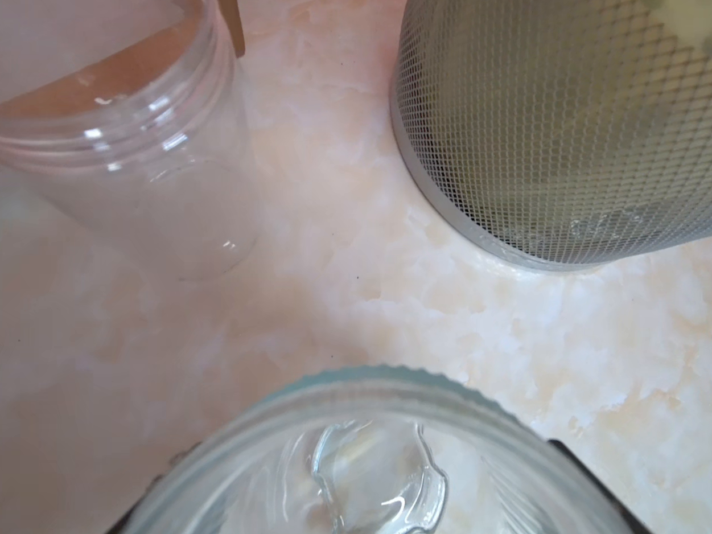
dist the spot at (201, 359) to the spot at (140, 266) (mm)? Somewhere around 50 millimetres.
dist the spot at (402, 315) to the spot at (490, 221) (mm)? Somewhere around 64 millimetres.
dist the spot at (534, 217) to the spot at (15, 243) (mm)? Somewhere around 235 millimetres.
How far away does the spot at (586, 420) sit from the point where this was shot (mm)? Around 194 millimetres.
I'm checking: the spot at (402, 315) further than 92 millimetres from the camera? yes
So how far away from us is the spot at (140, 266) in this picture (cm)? Maybe 18.3 centimetres.
